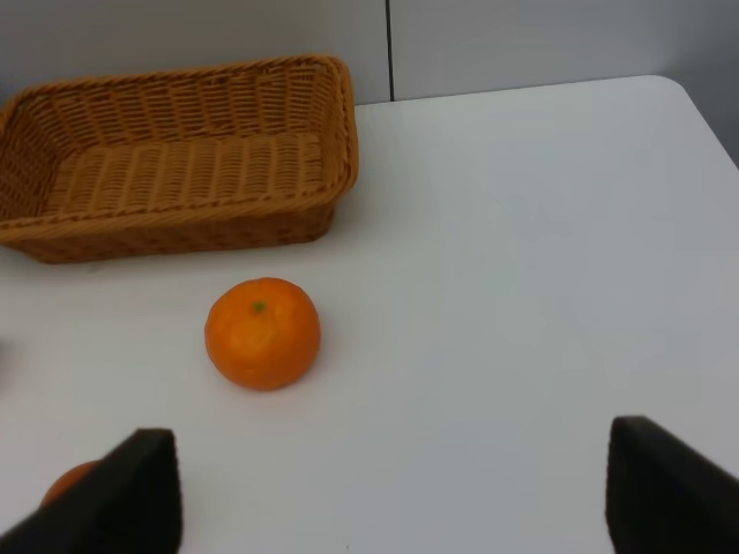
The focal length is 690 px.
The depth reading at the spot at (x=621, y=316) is 18.9 in.
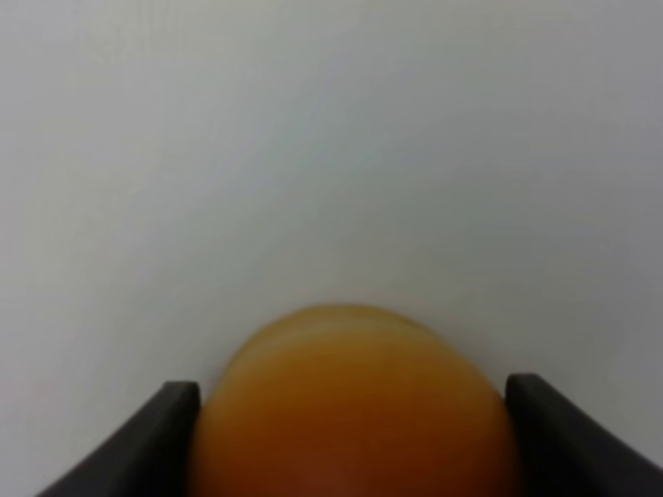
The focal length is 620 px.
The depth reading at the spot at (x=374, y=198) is 5.1 in.
